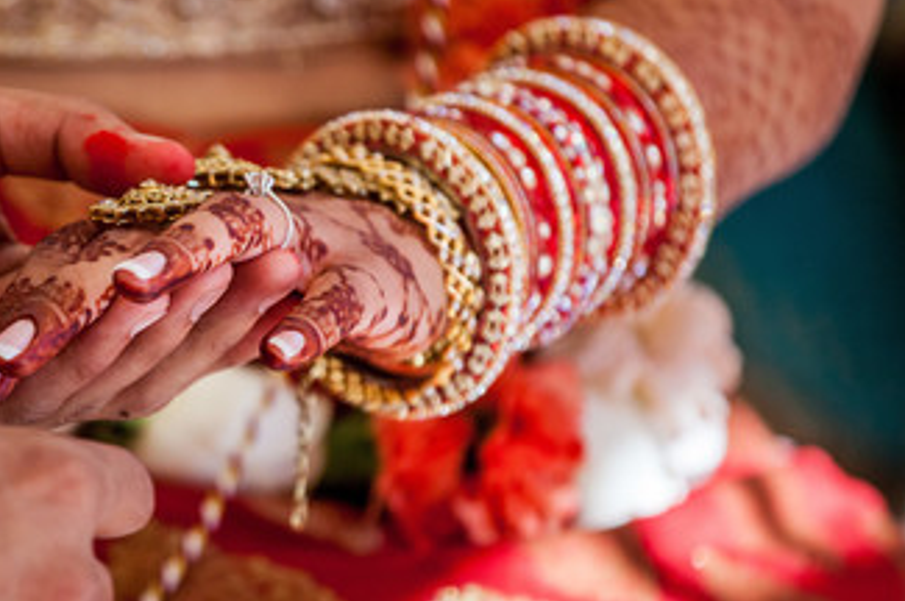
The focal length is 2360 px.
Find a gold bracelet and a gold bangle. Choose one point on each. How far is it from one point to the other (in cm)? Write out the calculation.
Gold bracelet: at (658, 121), depth ≈ 61.2 cm
Gold bangle: at (483, 237), depth ≈ 56.3 cm
Difference in the image plane ≈ 6.0 cm
Depth difference = 61.2 − 56.3 = 4.9 cm
Total distance = √(difference in the image plane² + depth difference²) = √(6.0² + 4.9²) = 7.7 cm
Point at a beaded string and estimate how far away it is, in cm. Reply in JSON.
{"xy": [174, 566], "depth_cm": 61.4}
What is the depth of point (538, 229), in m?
0.575
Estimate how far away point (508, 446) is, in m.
0.661
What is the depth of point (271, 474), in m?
0.653
